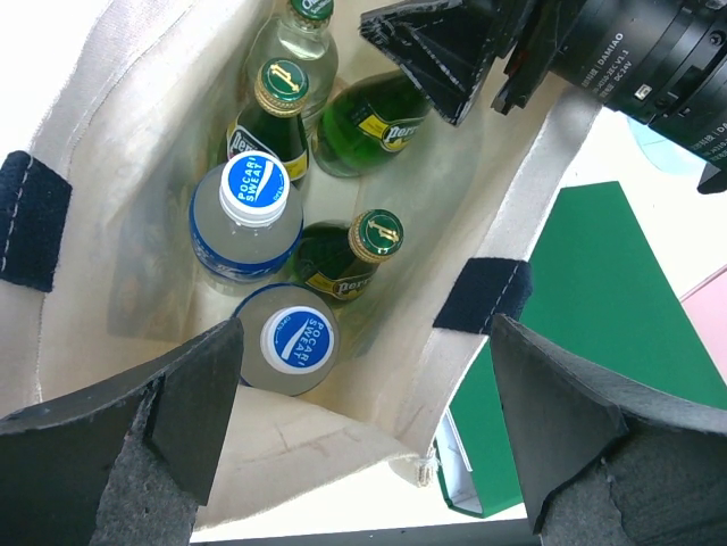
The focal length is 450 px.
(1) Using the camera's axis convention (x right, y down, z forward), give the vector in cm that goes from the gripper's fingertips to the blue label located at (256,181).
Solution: (-4.9, -6.0, 4.8)
